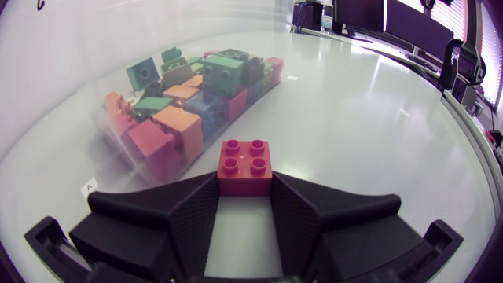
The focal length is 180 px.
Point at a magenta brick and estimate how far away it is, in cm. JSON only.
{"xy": [245, 170], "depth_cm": 10.2}
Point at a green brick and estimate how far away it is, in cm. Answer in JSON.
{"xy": [222, 70], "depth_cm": 12.2}
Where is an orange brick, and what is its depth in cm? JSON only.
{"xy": [181, 122], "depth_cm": 10.4}
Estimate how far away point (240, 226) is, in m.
0.091
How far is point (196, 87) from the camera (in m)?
0.106
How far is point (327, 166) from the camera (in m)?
0.124
